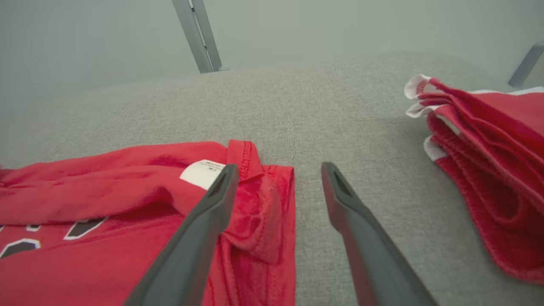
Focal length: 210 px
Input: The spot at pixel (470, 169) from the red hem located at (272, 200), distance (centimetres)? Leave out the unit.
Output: 13.4
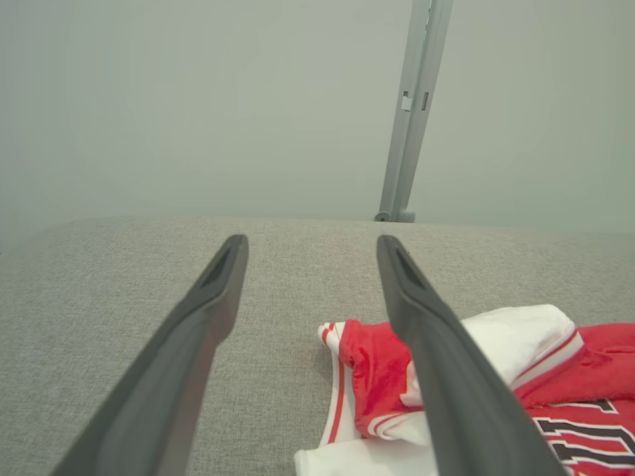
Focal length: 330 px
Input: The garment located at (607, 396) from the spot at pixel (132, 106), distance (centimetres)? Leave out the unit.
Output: 79.4
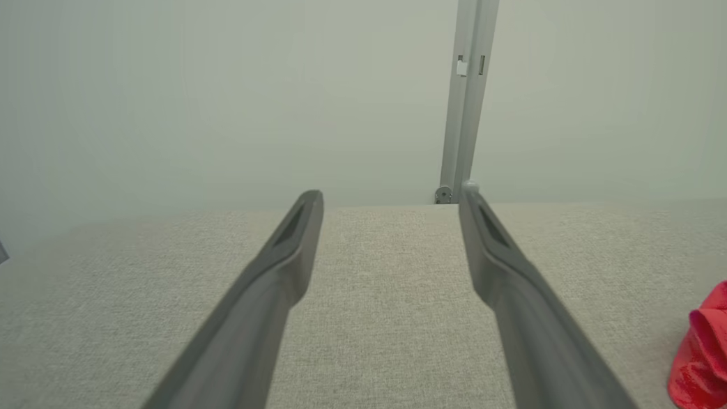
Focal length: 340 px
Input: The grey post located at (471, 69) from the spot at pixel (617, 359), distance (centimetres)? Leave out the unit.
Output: 52.9
